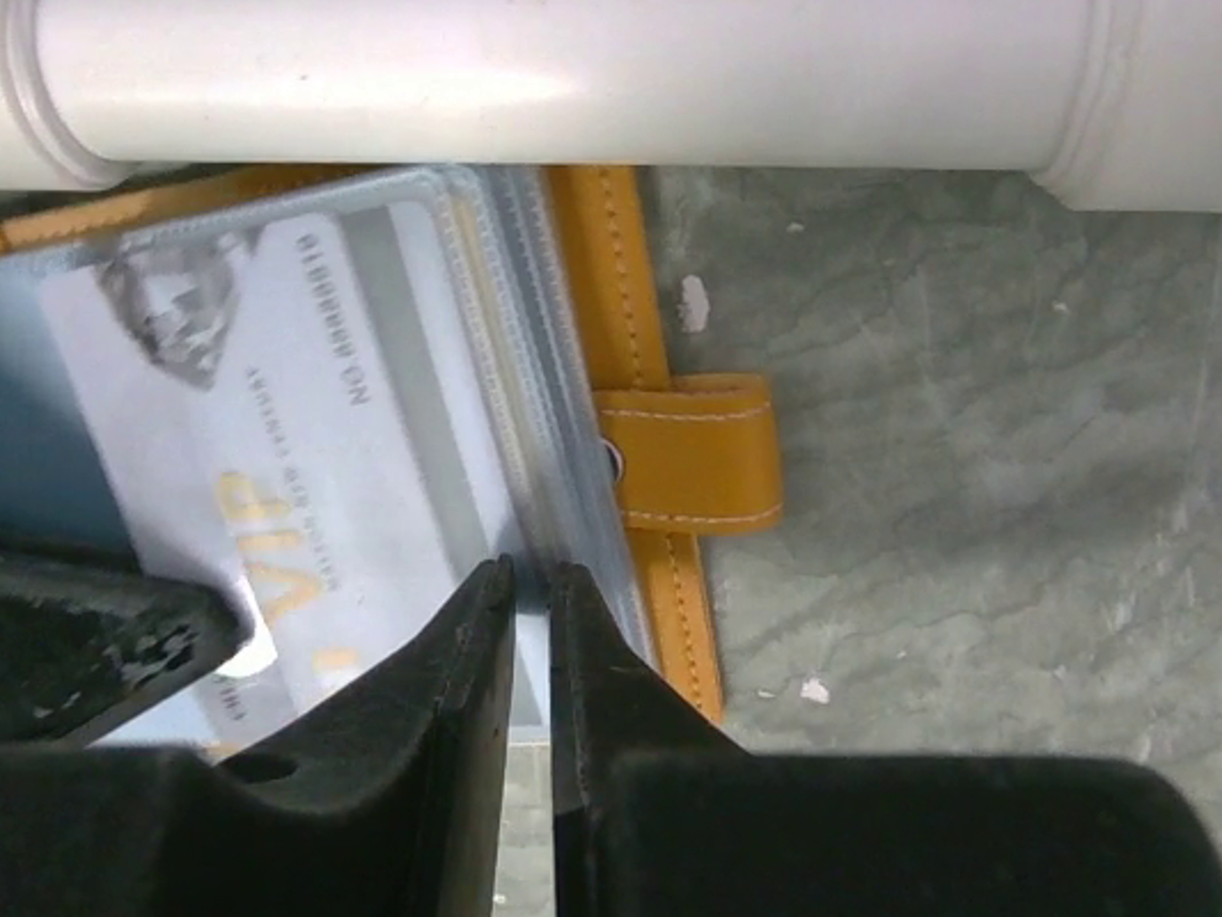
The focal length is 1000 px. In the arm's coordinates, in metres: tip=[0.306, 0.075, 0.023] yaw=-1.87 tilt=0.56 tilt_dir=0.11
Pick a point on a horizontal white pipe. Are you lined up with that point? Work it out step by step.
Horizontal white pipe: pixel (803, 49)
Spot straight below the gripper: (558, 536)
Offset right in the picture ≈ 0.035 m
Offset up in the picture ≈ 0.074 m
Picture right, in the arm's axes = (cos(yaw), sin(yaw)) = (cos(-1.87), sin(-1.87)) = (-0.295, -0.956)
Picture up, in the arm's axes = (-sin(yaw), cos(yaw)) = (0.956, -0.295)
Move = offset right * picture right + offset up * picture up = 0.035 * (-0.295, -0.956) + 0.074 * (0.956, -0.295) = (0.060, -0.055) m
Goal = tip + move = (0.306, 0.075) + (0.060, -0.055) = (0.366, 0.020) m
Distance to move = sqrt(0.060^2 + (-0.055)^2) = 0.081 m
Lined up (within 0.02 m)? 0.081 >= 0.02, so no
